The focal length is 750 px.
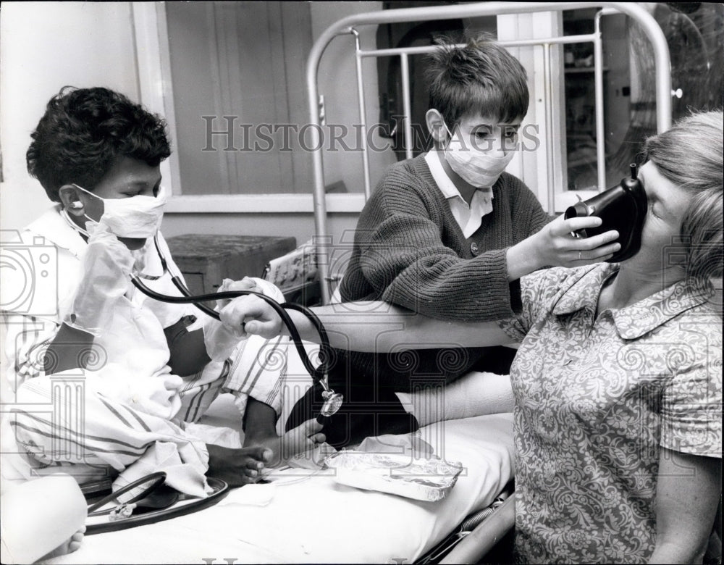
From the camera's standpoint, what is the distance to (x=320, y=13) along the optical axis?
1.83m

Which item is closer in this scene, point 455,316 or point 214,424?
point 455,316

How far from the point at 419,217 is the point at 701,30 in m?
0.89

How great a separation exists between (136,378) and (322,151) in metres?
0.81

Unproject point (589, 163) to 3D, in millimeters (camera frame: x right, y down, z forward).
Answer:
(484, -253, 1602)

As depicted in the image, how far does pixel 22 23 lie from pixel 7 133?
0.75 feet

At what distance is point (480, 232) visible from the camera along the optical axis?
121 cm

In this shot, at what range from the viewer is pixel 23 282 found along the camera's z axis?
100cm

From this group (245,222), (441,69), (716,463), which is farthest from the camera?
(245,222)

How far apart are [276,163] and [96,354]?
103 cm

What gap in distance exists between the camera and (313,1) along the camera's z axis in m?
1.82

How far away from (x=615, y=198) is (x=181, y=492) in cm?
67

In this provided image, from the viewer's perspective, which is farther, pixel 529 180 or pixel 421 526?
pixel 529 180

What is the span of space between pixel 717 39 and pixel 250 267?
3.70ft

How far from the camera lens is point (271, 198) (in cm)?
192

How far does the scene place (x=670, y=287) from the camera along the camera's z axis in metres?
0.87

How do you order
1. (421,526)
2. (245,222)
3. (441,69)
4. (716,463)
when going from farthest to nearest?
1. (245,222)
2. (441,69)
3. (421,526)
4. (716,463)

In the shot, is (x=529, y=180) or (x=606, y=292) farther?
(x=529, y=180)

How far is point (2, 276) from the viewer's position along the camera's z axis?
3.26ft

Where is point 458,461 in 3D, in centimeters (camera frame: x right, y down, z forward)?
(14, 25, 108)

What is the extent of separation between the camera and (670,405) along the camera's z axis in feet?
2.70

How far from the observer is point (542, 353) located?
971mm

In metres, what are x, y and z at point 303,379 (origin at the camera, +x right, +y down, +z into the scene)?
(-0.10, 0.16, 1.28)
